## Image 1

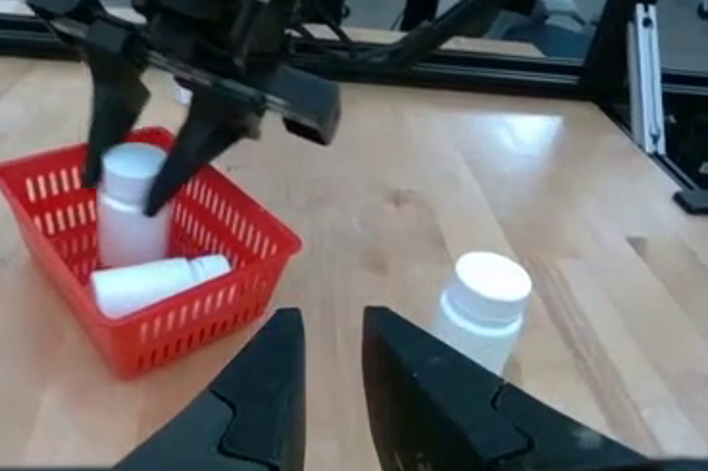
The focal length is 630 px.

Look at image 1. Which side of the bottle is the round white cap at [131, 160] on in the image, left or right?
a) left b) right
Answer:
a)
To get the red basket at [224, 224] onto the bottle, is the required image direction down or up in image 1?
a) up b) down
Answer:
b)
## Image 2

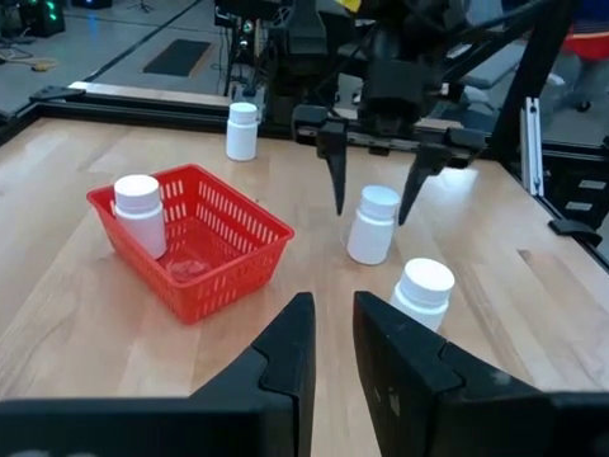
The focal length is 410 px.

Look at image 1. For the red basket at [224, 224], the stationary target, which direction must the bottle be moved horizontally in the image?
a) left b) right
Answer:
a)
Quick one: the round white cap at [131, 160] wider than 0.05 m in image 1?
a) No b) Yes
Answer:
a)
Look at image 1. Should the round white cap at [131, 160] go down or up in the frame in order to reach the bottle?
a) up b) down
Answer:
b)
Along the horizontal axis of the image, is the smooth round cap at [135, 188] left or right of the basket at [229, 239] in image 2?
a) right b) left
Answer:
b)
